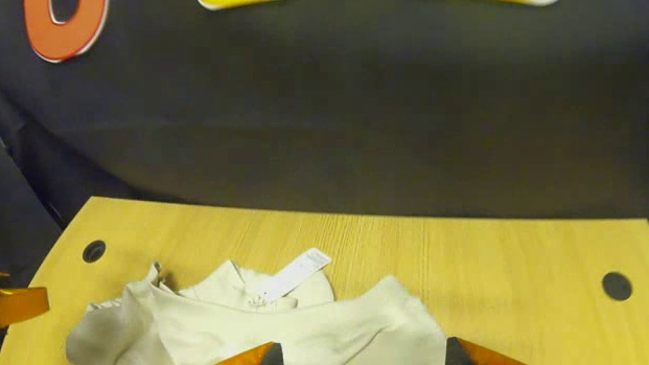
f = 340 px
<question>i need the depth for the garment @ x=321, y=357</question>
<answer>approx. 314 millimeters</answer>
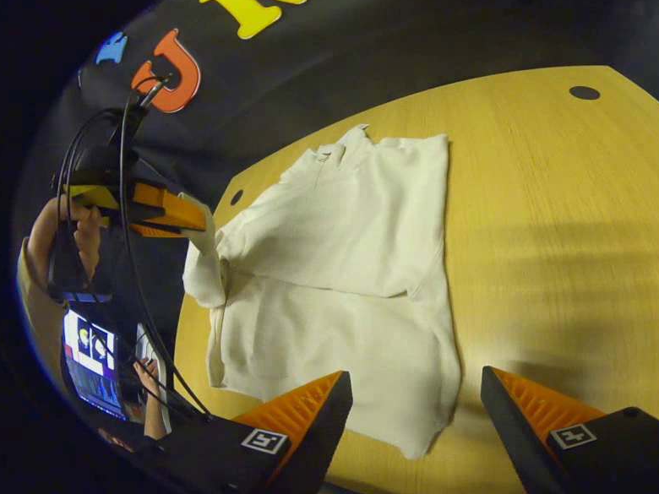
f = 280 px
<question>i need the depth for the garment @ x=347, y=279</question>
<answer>approx. 301 millimeters</answer>
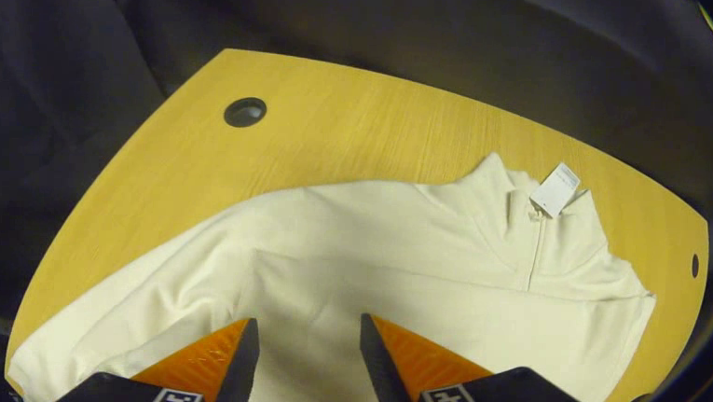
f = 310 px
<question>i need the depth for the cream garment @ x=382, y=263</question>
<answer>approx. 241 millimeters</answer>
